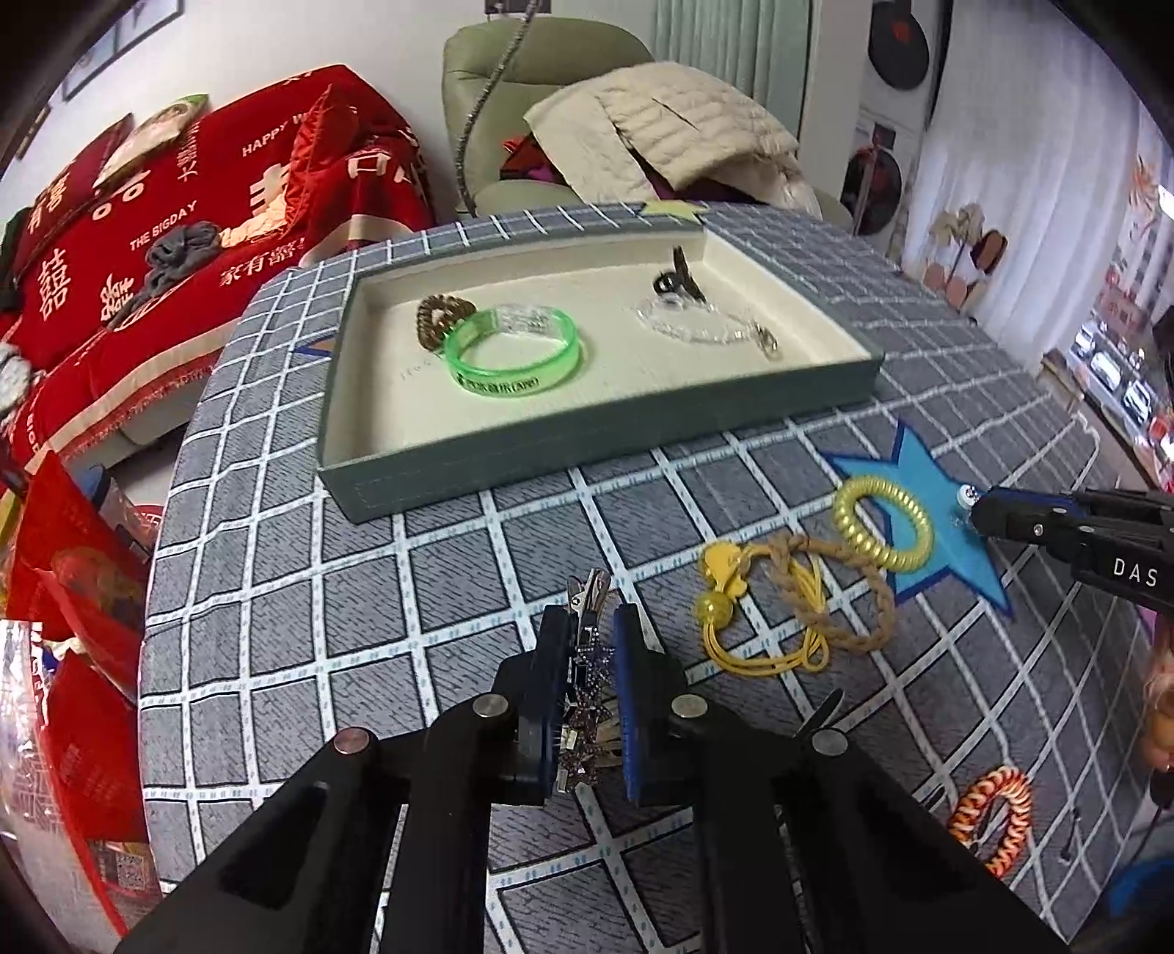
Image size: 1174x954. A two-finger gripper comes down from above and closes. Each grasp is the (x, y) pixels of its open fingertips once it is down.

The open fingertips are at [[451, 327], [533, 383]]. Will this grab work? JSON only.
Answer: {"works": false, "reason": "too_narrow"}

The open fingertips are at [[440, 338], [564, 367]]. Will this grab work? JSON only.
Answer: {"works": false, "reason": "too_narrow"}

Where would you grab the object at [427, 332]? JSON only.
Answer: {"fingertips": [[402, 321], [496, 351]]}

